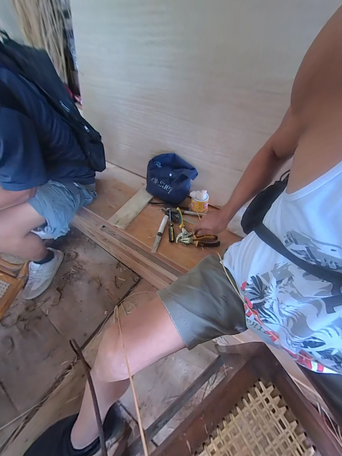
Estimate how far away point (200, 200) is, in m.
0.694
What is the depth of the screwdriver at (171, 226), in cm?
68.0
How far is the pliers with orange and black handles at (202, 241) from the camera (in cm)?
62.8
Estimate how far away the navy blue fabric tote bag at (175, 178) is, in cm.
75.5
